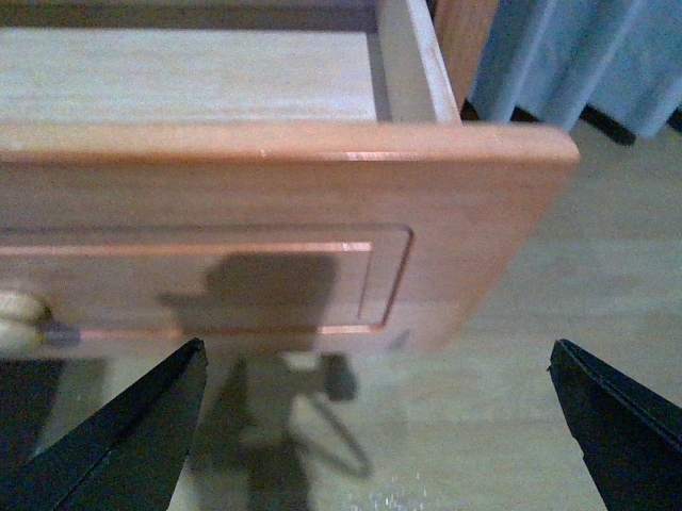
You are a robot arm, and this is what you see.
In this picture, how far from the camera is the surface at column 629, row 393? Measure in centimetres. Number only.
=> 7.9
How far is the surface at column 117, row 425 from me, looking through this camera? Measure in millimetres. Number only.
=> 71
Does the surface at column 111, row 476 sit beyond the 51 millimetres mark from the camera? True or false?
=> True.
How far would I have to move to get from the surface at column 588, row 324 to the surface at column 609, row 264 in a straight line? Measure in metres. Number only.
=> 0.121
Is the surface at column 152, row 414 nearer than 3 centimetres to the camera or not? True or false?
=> False.
